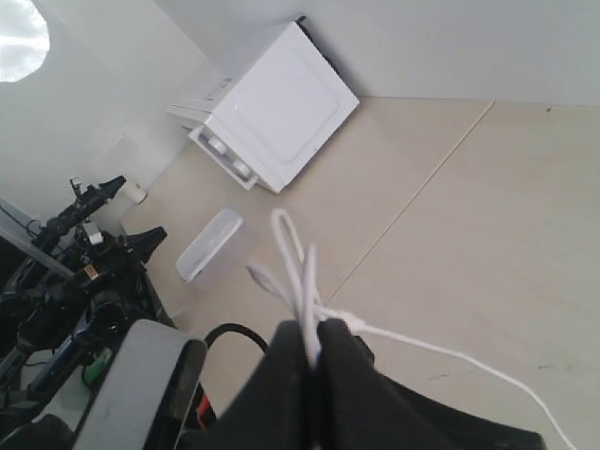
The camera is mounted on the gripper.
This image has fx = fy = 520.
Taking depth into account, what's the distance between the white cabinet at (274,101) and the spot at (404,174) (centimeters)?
37.3 centimeters
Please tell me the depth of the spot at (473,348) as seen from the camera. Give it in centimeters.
62.2 centimeters
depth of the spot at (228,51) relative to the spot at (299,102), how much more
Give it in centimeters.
25.1 centimeters
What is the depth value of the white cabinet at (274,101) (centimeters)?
115.5 centimeters
